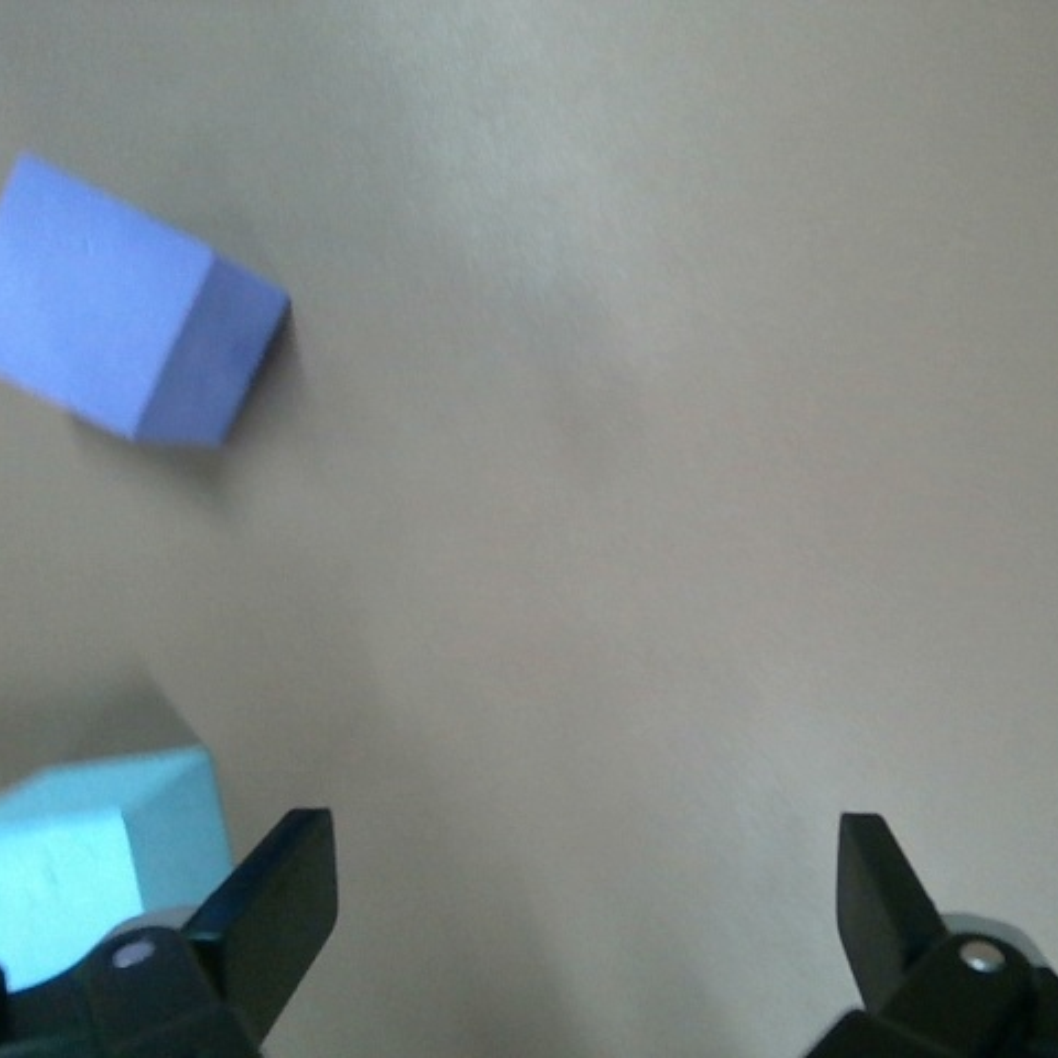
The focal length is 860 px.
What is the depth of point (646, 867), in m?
0.326
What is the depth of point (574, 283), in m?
0.308
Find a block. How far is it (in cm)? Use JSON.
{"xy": [95, 307], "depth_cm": 24.3}
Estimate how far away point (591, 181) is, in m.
0.305
